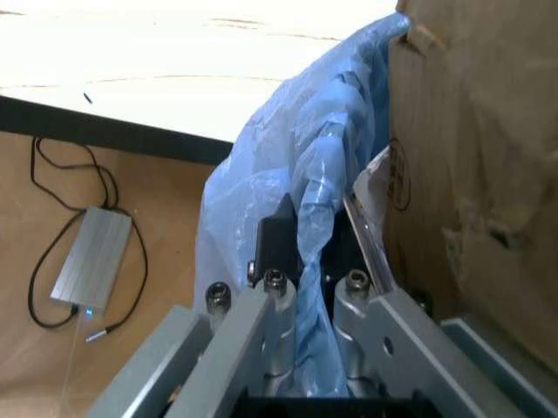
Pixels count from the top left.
Prompt: In terms of distance to the camera, which is greater: the spot at column 90, row 367 or the spot at column 193, row 216? Tell me briefly.
Response: Probably the spot at column 193, row 216.

Prompt: In terms of distance to the camera, which is greater: the spot at column 135, row 201 or the spot at column 116, row 107? Tell me briefly.
Response: Probably the spot at column 135, row 201.

Prompt: In terms of distance to the camera, which is greater: the spot at column 150, row 167 or the spot at column 91, row 219? Tell me briefly.
Response: Probably the spot at column 150, row 167.

Prompt: please estimate depth for the spot at column 50, row 318
Tell me briefly.
Response: Maybe 79.2 cm.

Prompt: If you stretched a string from the spot at column 50, row 318 straight to the spot at column 90, row 367, how long would it be? Answer in a sentence.
Response: It's about 15.9 cm.

